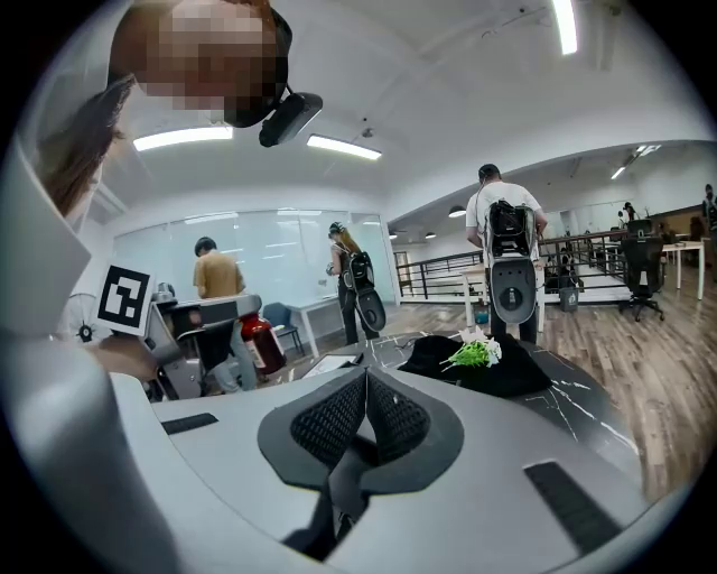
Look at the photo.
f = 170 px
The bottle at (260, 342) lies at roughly 0.2 m from the camera.
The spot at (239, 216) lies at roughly 2.3 m from the camera.
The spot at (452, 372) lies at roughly 0.4 m from the camera.
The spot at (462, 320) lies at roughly 2.4 m from the camera.
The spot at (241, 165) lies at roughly 2.3 m from the camera.
